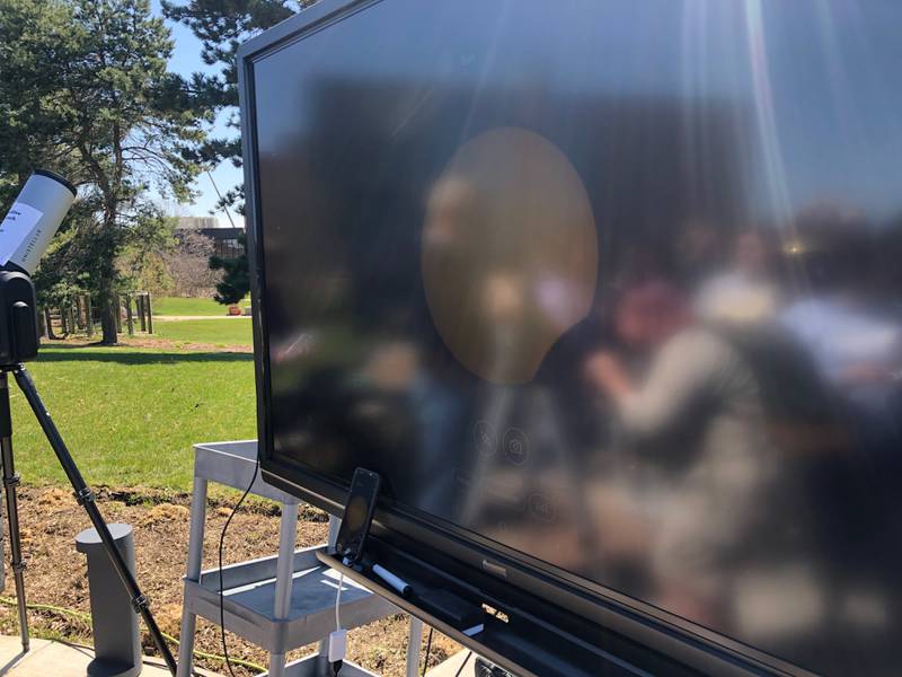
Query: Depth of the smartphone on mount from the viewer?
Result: about 53.7 inches
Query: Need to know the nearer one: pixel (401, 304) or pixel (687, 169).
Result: pixel (687, 169)
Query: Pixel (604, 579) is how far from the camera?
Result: about 46.2 inches
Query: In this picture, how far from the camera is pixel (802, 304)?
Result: about 42.3 inches
